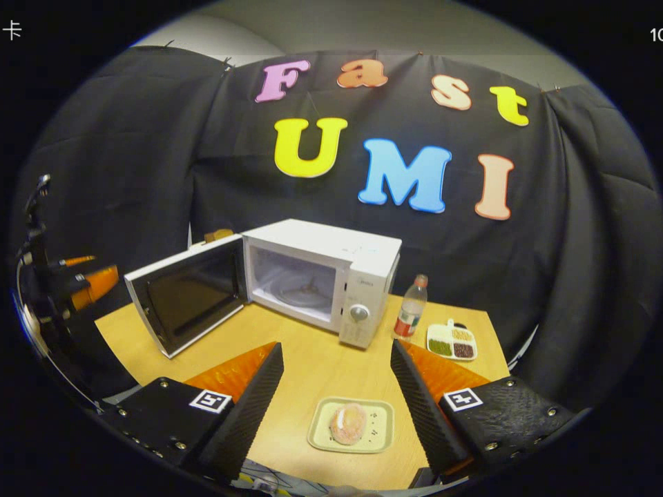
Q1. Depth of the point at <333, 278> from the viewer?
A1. 58.8 centimeters

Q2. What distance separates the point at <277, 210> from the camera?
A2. 101.3 centimeters

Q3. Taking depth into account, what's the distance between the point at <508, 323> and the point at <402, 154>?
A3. 101.0 centimeters

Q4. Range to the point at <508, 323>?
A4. 75.3 centimeters

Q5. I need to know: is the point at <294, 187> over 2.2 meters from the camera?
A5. no

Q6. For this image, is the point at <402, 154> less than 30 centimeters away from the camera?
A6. no

